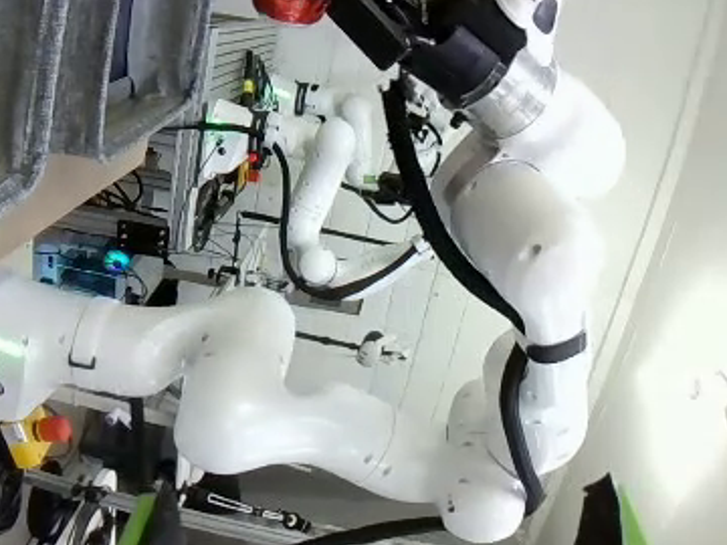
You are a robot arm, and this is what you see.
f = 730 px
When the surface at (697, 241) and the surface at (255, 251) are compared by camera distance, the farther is the surface at (697, 241).
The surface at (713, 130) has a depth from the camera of 310 cm.
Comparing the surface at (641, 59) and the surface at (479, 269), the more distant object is the surface at (641, 59).
